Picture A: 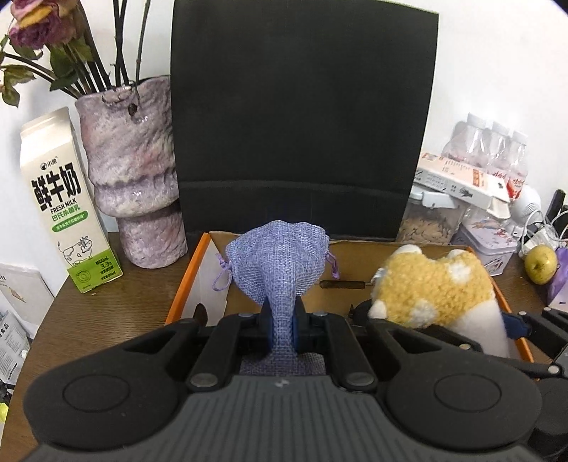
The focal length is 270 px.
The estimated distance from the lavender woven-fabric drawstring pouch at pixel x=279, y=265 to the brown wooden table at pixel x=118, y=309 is twenty-five centimetres.
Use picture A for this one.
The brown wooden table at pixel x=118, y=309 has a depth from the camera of twenty-seven centimetres.
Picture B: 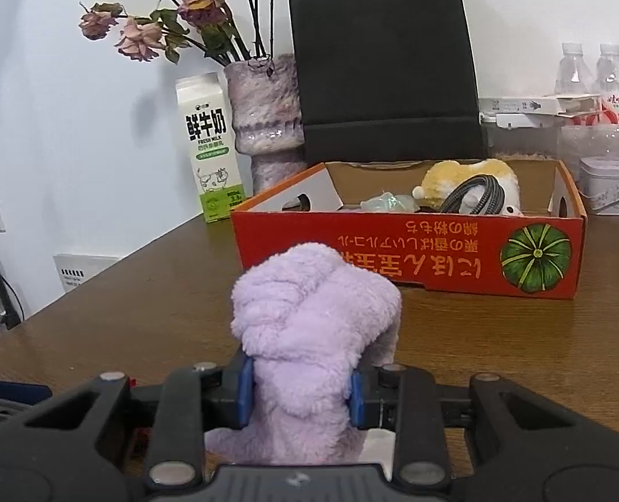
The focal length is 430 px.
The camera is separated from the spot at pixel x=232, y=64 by fifty-eight centimetres.
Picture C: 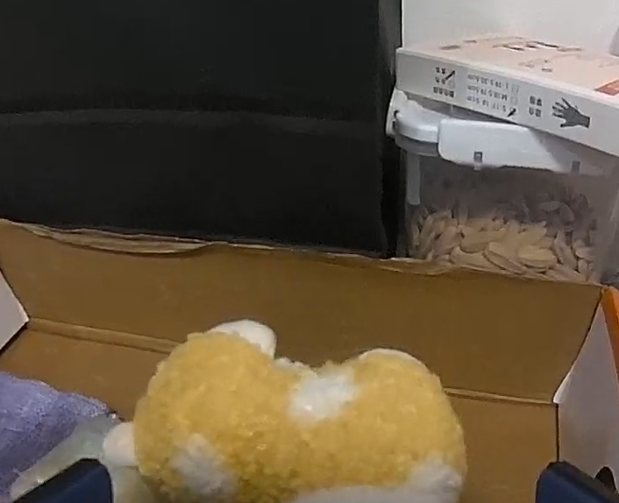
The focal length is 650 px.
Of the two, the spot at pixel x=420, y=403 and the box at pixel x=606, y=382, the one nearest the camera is the spot at pixel x=420, y=403.
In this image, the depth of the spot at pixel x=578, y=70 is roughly twenty-six centimetres.
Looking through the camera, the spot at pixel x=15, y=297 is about thirty-four centimetres away.
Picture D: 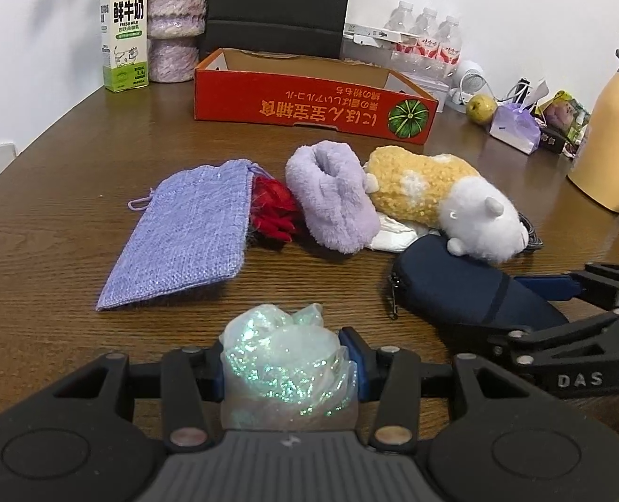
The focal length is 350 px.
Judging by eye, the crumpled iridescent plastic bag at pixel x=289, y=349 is twelve centimetres from the camera.
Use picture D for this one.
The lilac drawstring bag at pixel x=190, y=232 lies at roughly nineteen centimetres from the camera.
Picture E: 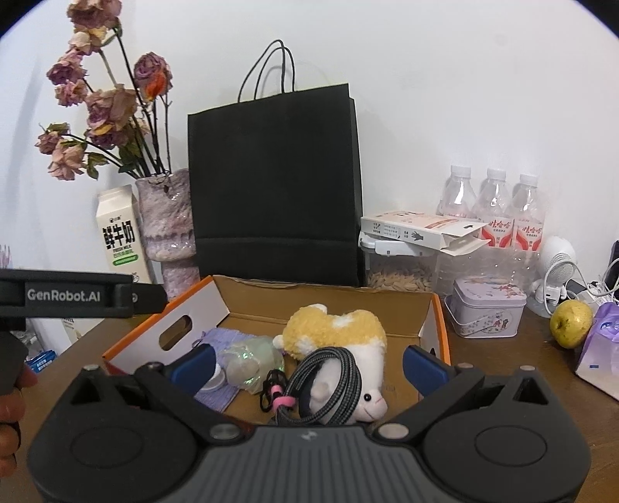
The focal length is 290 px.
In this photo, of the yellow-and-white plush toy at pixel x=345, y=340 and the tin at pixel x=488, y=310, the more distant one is the tin.
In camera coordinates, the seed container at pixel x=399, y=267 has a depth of thirty-eight centimetres.
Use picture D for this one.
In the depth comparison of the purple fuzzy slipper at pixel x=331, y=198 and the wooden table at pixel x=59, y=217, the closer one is the purple fuzzy slipper.
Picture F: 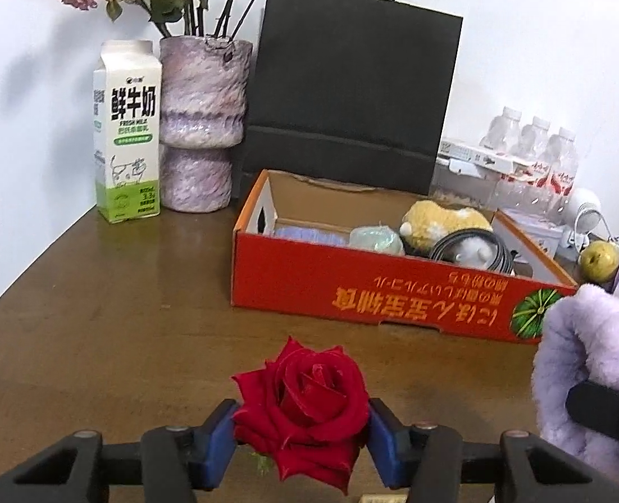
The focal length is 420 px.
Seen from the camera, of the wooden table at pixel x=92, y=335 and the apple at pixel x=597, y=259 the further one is the apple.
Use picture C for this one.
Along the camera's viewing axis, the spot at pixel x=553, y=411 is twenty-eight centimetres out.
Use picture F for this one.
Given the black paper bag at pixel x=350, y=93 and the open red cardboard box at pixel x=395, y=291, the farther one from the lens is the black paper bag.
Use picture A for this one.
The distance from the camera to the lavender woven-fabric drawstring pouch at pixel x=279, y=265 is fourteen centimetres.
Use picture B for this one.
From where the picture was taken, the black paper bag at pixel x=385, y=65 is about fifty-two centimetres away.
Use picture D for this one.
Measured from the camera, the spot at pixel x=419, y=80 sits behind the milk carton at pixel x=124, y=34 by sixteen centimetres.
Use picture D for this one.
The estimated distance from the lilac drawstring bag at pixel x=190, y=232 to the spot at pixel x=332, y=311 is ten centimetres.
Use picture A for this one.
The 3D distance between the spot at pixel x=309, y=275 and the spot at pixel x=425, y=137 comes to thirty-three centimetres.
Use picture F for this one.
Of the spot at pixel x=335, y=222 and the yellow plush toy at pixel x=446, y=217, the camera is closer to the yellow plush toy at pixel x=446, y=217.
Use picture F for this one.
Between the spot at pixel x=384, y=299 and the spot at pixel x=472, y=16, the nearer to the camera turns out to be the spot at pixel x=384, y=299.
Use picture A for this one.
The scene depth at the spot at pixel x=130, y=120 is twenty-one centimetres.
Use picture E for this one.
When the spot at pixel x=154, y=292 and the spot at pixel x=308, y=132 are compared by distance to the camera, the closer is the spot at pixel x=154, y=292.
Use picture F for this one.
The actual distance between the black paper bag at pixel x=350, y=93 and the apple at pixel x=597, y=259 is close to forty-six centimetres.
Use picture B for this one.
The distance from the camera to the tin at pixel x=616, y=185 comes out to forty-three centimetres.
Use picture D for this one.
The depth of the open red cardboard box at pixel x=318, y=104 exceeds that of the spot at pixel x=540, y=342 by twenty-nine centimetres.
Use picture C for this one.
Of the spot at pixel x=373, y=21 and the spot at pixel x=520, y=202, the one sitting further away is the spot at pixel x=520, y=202.
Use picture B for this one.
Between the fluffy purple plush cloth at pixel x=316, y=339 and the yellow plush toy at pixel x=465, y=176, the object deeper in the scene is the yellow plush toy.
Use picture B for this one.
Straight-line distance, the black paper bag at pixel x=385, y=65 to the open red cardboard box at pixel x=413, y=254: thirty centimetres.
